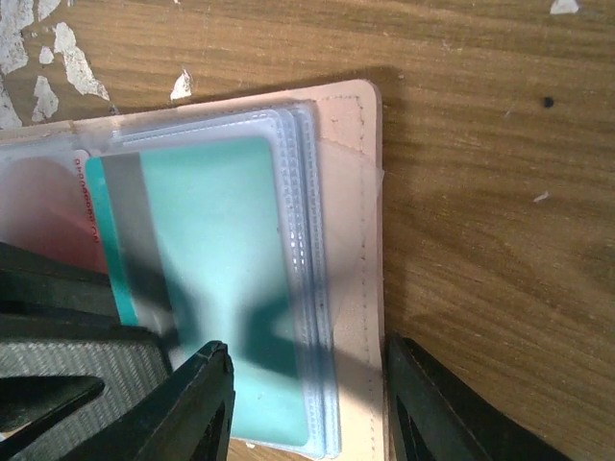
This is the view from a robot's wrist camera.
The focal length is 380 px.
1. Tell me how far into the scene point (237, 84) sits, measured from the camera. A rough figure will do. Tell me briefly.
About 98 mm.
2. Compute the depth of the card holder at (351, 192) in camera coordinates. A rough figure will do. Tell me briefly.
Its depth is about 87 mm.
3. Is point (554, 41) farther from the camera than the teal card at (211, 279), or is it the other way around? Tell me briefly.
Probably the teal card at (211, 279).
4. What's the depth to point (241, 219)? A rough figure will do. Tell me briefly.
Point (241, 219) sits about 91 mm away.
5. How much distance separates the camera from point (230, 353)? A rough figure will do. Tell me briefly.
I'd estimate 103 mm.
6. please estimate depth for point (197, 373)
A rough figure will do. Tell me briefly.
Looks like 72 mm.
